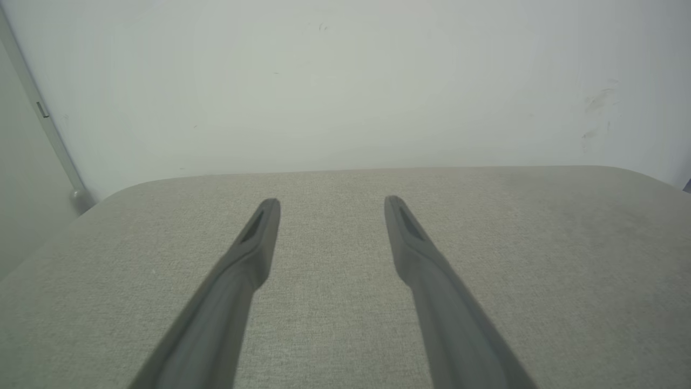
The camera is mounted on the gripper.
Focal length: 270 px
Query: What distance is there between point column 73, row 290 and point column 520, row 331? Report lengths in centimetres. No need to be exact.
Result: 43 cm
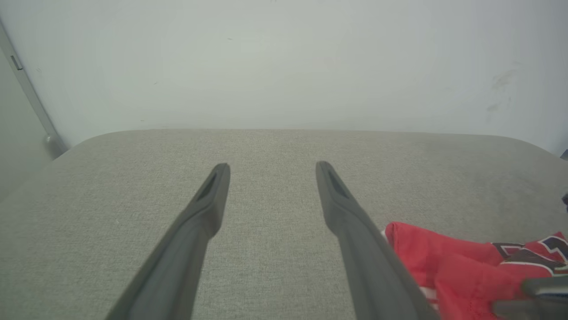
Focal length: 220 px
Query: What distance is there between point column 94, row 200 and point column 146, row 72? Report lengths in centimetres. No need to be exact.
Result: 43 cm
